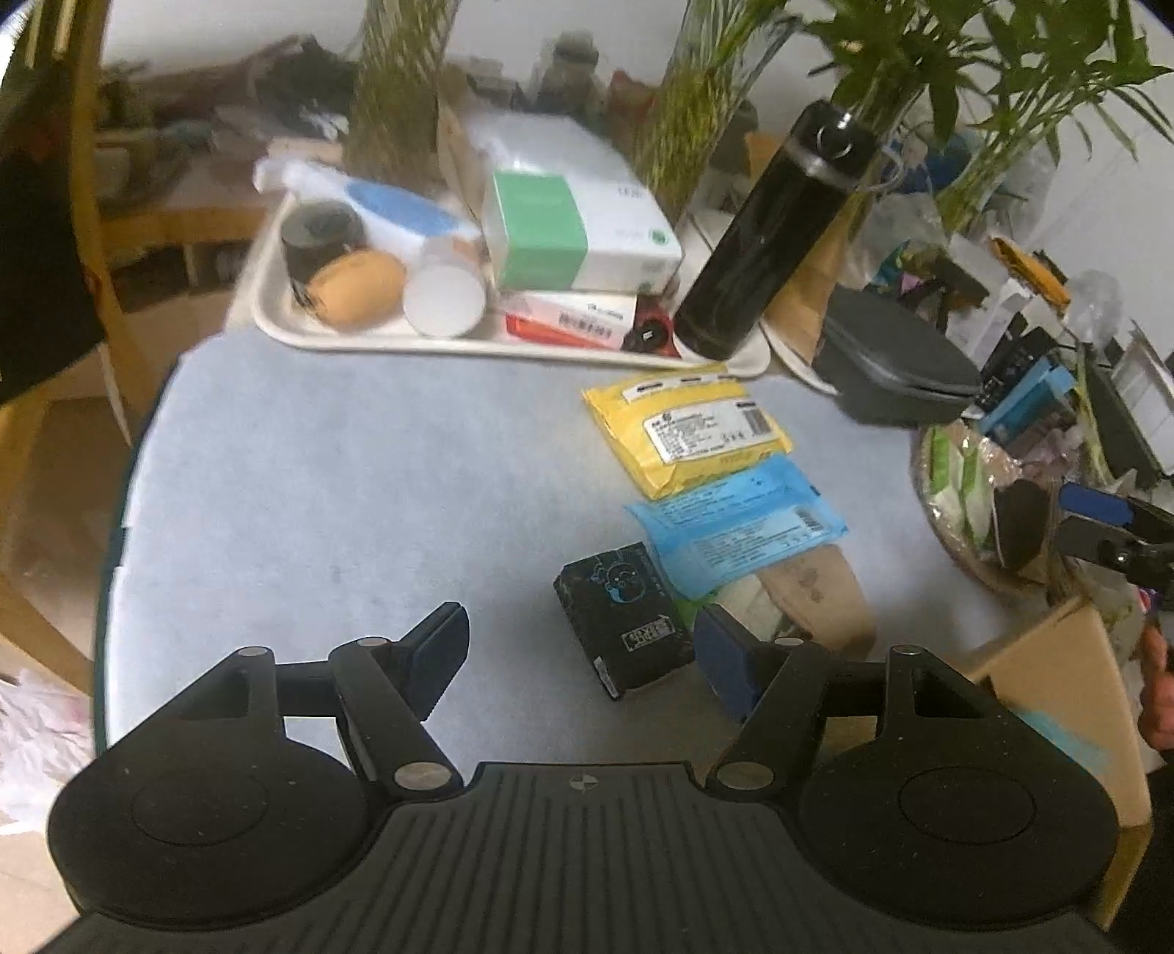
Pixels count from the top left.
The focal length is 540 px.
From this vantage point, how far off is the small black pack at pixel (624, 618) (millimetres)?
271 millimetres
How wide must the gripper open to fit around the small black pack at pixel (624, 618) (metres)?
0.056 metres
